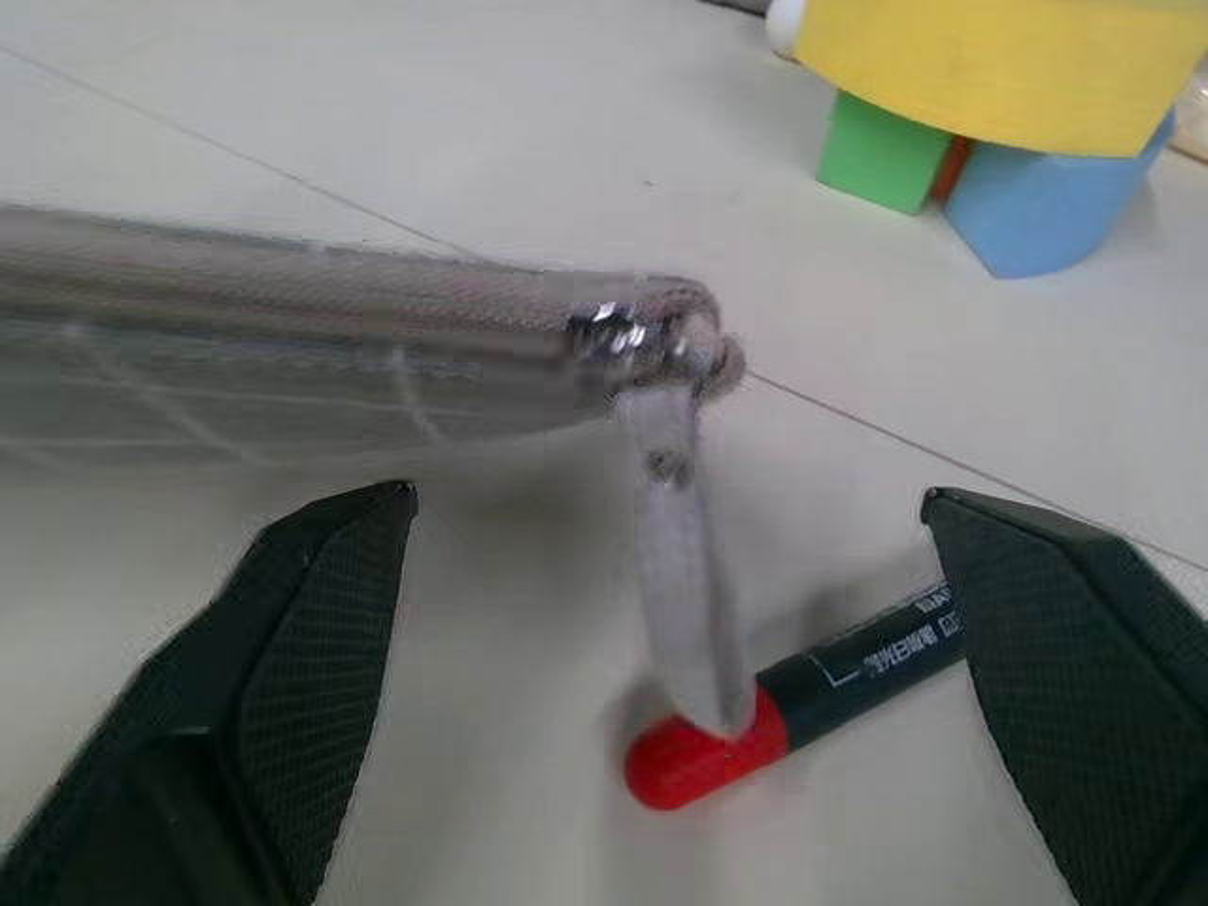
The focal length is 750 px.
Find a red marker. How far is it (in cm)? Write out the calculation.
Position in the image: (805, 714)
Endpoints: (777, 665), (815, 739)
Span in the image = sqrt((815 - 777)**2 + (739 - 665)**2) = 83 px
Actual span ~ 1.7 cm
Depth = focal length * actual span / span in the image = 750 * 1.7 / 83 = 15.4 cm
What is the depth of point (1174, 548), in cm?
21.7
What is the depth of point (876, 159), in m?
0.325
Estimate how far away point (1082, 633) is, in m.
0.069
